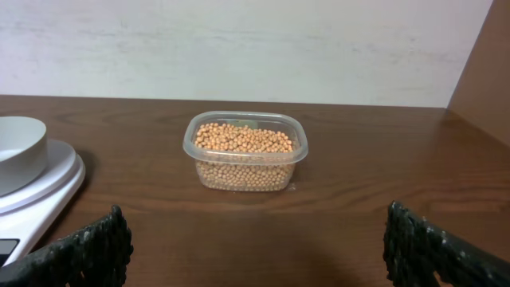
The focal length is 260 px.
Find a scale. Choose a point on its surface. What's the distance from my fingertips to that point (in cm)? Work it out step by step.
Where the fingertips would meet: at (251, 237), depth ~ 9.5 cm
Scale: at (33, 206), depth ~ 27.8 cm
Forward = object depth - fingertip depth = 27.8 - 9.5 = 18.3 cm
Right of the fingertips ~ -23.8 cm
Down from the fingertips ~ 3.5 cm
Distance = sqrt(forward**2 + right**2 + down**2) = sqrt(18.3**2 + (-23.8)**2 + 3.5**2) = 30.2 cm
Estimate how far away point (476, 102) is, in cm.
59.6
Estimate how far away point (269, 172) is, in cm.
32.5
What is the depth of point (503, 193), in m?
0.39
